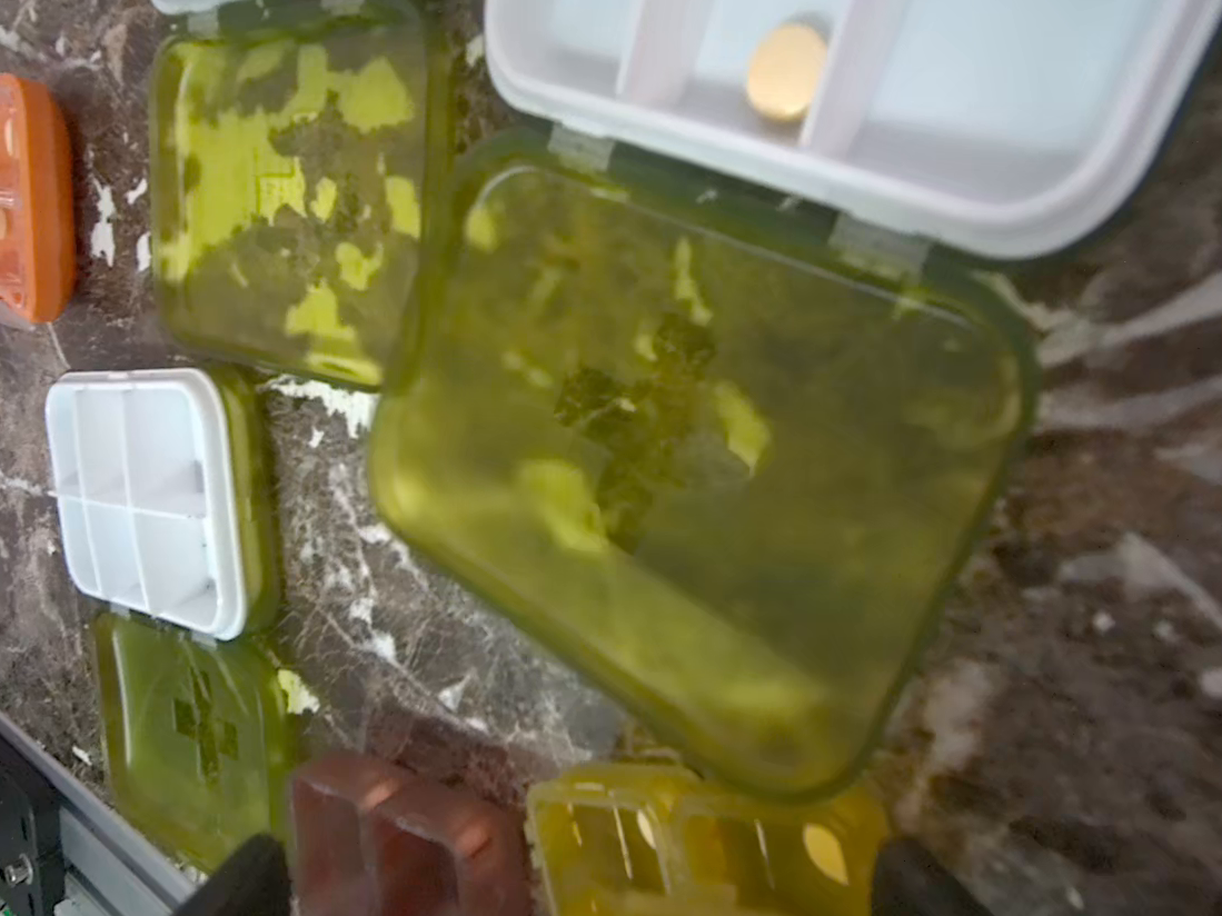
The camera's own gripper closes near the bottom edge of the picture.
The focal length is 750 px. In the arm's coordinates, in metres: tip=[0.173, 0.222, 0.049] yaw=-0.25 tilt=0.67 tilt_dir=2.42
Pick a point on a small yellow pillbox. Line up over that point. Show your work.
Small yellow pillbox: pixel (716, 912)
Going straight down, the gripper lands at: (683, 764)
Error right in the picture: about 0.010 m
Error up in the picture: about -0.014 m
Picture right, in the arm's axes = (cos(yaw), sin(yaw)) = (cos(-0.25), sin(-0.25)) = (0.969, -0.247)
Picture up, in the arm's axes = (-sin(yaw), cos(yaw)) = (0.247, 0.969)
Move = error right * picture right + error up * picture up = 0.010 * (0.969, -0.247) + (-0.014) * (0.247, 0.969) = (0.006, -0.016) m
New position = tip + move = (0.173, 0.222) + (0.006, -0.016) = (0.179, 0.206) m
Distance to move = sqrt(0.006^2 + (-0.016)^2) = 0.017 m
Lined up before the move (within 0.02 m)? 0.017 < 0.02, so yes
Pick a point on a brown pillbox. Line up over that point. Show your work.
Brown pillbox: pixel (413, 892)
Going straight down, the gripper lands at: (683, 764)
Error right in the picture: about -0.064 m
Error up in the picture: about -0.051 m
Picture right, in the arm's axes = (cos(yaw), sin(yaw)) = (cos(-0.25), sin(-0.25)) = (0.969, -0.247)
Picture up, in the arm's axes = (-sin(yaw), cos(yaw)) = (0.247, 0.969)
Move = error right * picture right + error up * picture up = -0.064 * (0.969, -0.247) + (-0.051) * (0.247, 0.969) = (-0.075, -0.034) m
New position = tip + move = (0.173, 0.222) + (-0.075, -0.034) = (0.098, 0.188) m
Distance to move = sqrt((-0.075)^2 + (-0.034)^2) = 0.082 m
Lined up before the move (within 0.02 m)? 0.082 >= 0.02, so no
